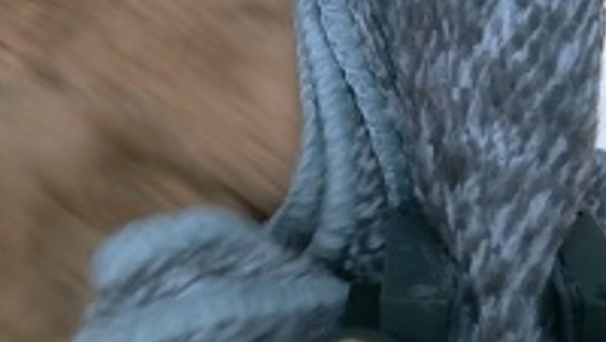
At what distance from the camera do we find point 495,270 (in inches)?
3.21

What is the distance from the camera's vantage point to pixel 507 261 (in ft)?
0.27

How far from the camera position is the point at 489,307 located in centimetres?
8.0

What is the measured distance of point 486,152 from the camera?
0.09 meters

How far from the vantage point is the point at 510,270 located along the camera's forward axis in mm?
81

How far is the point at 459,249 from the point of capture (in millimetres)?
84

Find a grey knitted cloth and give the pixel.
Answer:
(471,71)

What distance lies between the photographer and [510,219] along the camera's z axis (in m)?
0.08
